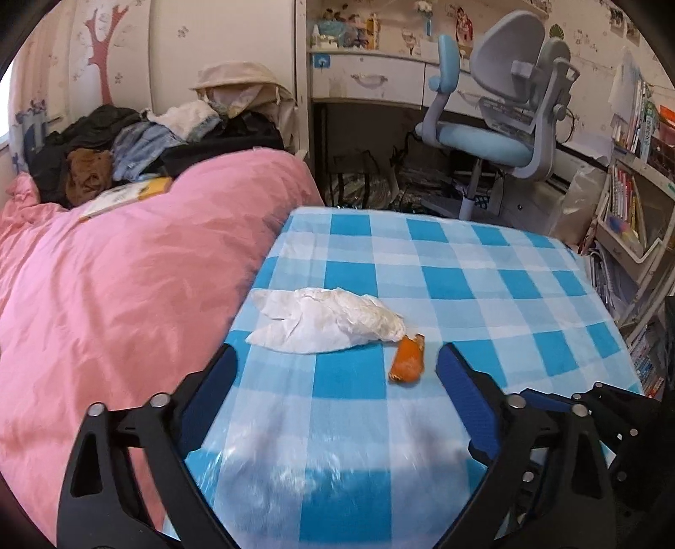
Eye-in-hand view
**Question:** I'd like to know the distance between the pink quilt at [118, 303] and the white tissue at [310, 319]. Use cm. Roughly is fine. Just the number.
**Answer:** 19

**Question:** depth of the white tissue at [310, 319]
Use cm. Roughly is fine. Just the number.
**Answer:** 23

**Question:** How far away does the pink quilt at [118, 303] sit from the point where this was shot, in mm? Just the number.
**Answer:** 178

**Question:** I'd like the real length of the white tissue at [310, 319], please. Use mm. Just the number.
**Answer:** 117

